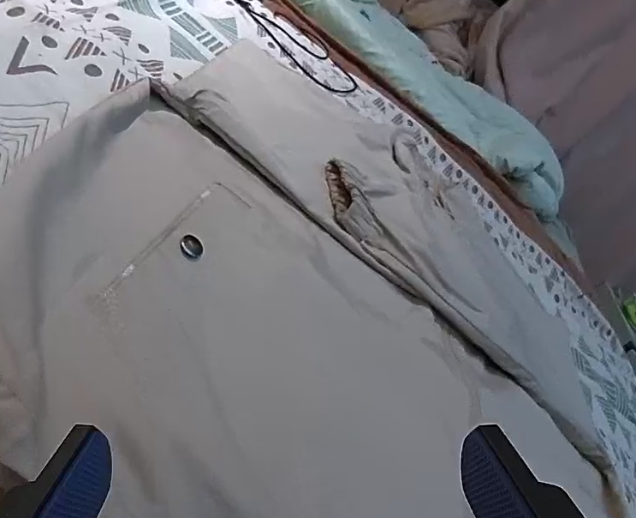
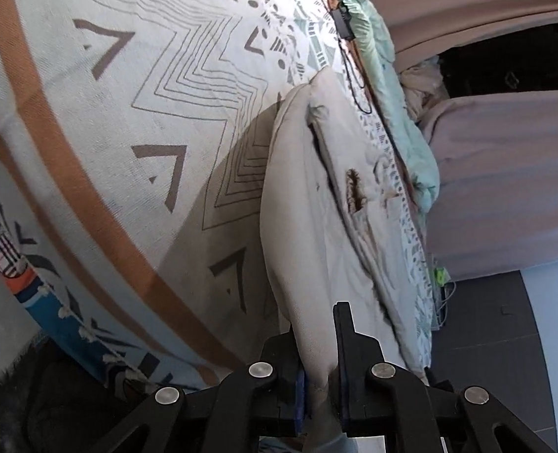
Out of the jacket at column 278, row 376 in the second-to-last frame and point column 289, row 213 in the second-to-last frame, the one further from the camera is point column 289, row 213 in the second-to-last frame.
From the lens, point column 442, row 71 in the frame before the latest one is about 150.5 cm away.
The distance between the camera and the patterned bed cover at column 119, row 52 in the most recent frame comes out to 13.3 cm.
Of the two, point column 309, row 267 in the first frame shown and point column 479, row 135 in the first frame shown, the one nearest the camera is point column 309, row 267 in the first frame shown.
